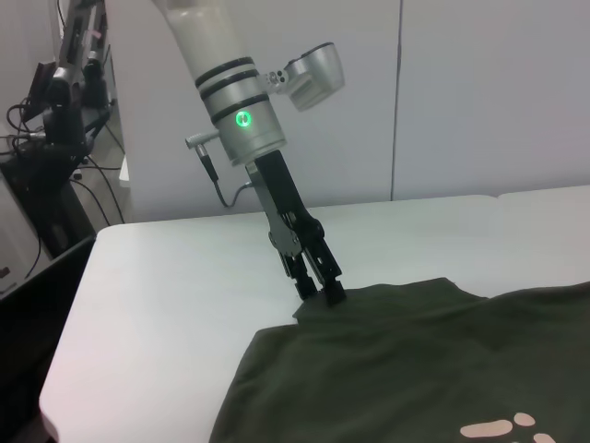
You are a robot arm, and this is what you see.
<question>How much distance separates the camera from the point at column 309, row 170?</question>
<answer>roughly 84.2 cm</answer>
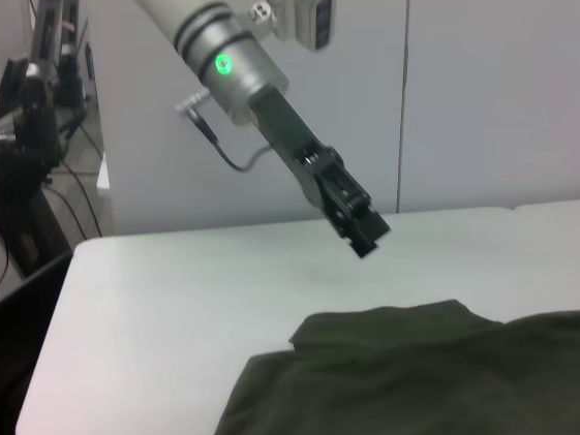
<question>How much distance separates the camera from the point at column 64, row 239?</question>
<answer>roughly 189.3 cm</answer>
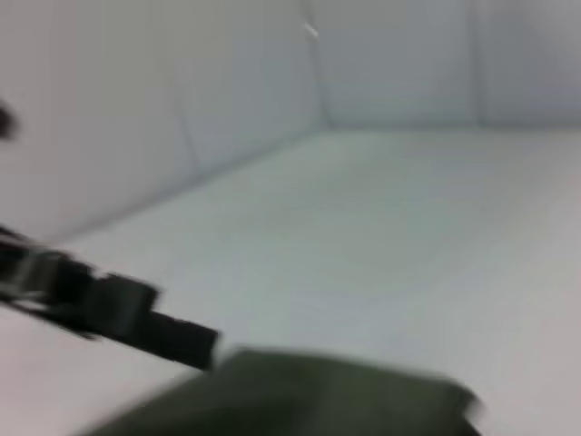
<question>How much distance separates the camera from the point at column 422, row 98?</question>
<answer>roughly 111.3 cm</answer>
